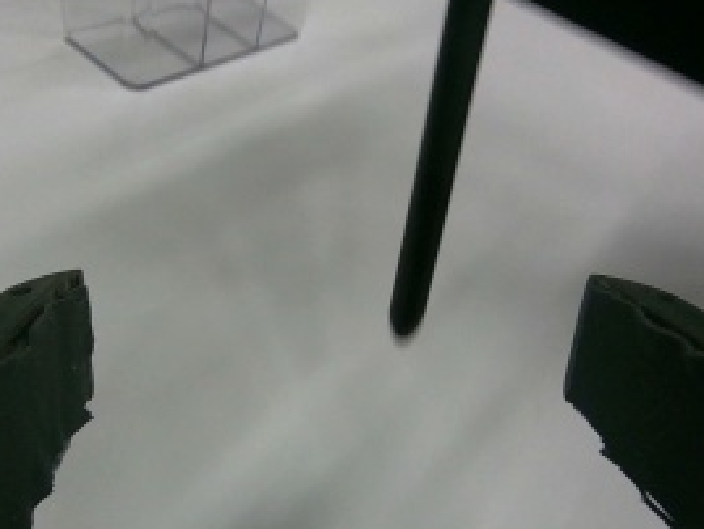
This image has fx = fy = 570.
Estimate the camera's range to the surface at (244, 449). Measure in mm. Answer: 161 millimetres
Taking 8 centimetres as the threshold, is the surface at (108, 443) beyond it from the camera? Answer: yep
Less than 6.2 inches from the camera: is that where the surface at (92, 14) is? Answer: nope
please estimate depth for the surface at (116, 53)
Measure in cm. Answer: 27 centimetres
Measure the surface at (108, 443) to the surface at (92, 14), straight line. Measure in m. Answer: 0.21 metres
